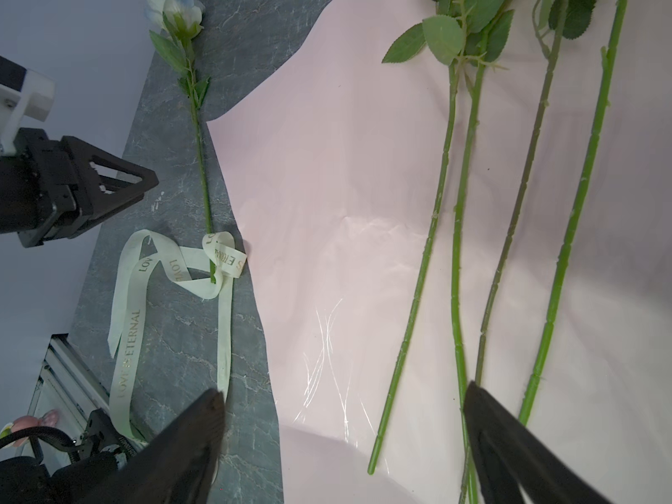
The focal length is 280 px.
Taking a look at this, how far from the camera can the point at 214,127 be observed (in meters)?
0.39

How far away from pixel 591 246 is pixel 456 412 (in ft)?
0.48

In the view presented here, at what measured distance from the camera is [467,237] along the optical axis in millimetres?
226

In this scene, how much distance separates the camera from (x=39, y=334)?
543 millimetres

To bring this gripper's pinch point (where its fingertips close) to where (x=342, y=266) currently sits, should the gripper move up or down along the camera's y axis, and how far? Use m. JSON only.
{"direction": "up", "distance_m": 0.035}

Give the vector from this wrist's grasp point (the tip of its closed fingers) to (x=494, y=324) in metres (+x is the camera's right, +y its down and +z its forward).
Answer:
(0.117, 0.003, 0.115)

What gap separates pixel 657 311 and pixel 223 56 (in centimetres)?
53.7

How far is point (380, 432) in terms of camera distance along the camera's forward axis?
239mm

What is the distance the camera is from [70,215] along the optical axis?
0.24 meters

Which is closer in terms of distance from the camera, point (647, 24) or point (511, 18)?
point (647, 24)

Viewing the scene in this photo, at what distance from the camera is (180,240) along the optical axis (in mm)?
411

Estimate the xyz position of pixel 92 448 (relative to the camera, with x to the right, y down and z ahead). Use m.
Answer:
(-0.344, 0.259, 0.417)

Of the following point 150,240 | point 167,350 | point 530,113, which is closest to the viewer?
point 530,113

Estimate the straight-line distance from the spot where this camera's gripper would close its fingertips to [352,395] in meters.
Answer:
0.18

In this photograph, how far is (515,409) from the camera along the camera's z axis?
7.82 inches

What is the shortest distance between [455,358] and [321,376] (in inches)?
4.85

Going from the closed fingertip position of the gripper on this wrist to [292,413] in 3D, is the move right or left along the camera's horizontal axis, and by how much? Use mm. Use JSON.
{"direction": "left", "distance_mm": 43}

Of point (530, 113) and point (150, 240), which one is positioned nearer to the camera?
point (530, 113)

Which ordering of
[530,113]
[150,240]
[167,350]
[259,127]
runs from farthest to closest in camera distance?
[150,240], [167,350], [259,127], [530,113]

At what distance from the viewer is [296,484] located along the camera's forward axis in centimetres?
27.5

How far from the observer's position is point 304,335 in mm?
288

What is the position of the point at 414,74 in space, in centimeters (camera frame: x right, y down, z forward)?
(7.6, -16.0, 26.5)

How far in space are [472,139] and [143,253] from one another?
1.557 feet

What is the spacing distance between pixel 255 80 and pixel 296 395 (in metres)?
0.37

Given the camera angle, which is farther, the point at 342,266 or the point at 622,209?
the point at 342,266

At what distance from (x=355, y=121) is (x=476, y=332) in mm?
218

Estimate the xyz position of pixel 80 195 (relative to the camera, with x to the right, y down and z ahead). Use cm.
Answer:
(-21.4, -4.5, 24.2)
